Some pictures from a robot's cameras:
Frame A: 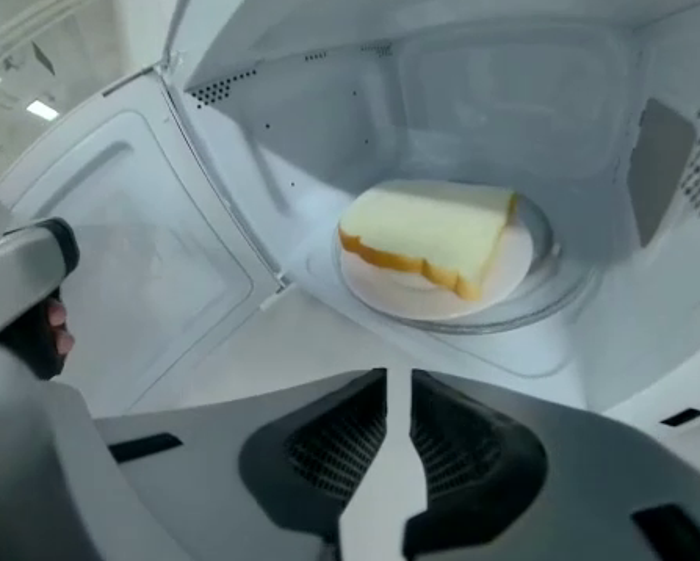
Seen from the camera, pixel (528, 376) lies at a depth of 108 mm.
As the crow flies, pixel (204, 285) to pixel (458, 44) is 376 mm.
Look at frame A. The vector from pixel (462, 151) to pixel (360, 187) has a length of 148 mm.
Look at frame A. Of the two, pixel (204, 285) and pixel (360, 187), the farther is pixel (360, 187).
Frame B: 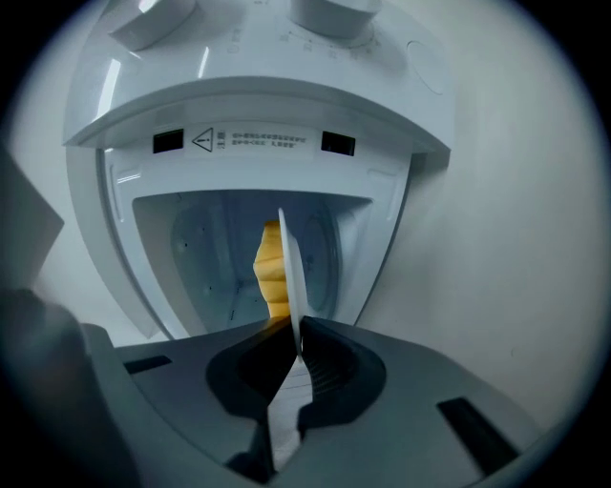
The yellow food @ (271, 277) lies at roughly 101 mm from the camera.
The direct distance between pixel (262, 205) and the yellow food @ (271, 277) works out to 265 mm.
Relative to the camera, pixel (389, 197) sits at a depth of 106 mm.
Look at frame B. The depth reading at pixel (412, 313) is 114 mm.
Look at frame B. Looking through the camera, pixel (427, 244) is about 105 mm away.
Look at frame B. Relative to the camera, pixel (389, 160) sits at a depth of 87 mm.
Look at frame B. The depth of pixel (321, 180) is 85 mm.
